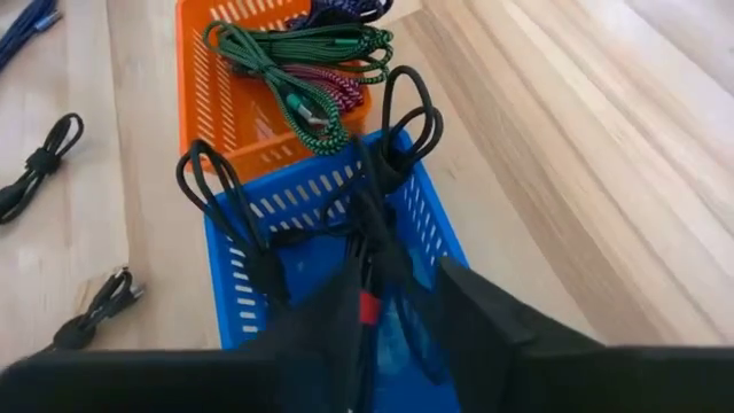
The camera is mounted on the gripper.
Prompt: Toward the orange basket seen at (231, 115), does the blue basket seen at (287, 194) need to move up or down in the image?
Response: Up

Prompt: Tell me: does a rightward step of the gripper take it away from the blue basket seen at (287, 194)? Reply YES or NO.
Response: YES

Prompt: If the camera-carrying gripper advances 3 inches, do the fingertips stop short of the point even with the orange basket seen at (231, 115)? Reply YES or NO.
Response: YES

Prompt: In the picture, do the jaws of the gripper sit to the left or to the right of the orange basket seen at (231, 115)?
Response: Right

